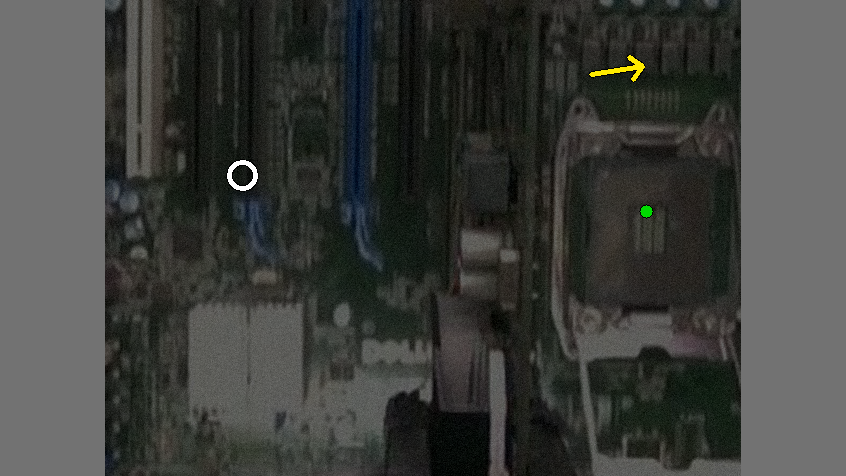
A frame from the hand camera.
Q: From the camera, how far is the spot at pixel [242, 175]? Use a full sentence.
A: The distance from the camera to the spot at pixel [242, 175] is 32.4 cm.
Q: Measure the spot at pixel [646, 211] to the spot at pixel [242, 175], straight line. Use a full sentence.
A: Between the spot at pixel [646, 211] and the spot at pixel [242, 175], the distance is 15.9 cm.
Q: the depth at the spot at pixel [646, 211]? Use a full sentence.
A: The camera sees the spot at pixel [646, 211] at a depth of 33.1 cm.
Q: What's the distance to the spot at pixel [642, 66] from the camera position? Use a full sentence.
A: The estimated depth of the spot at pixel [642, 66] from the camera is 32.1 cm.
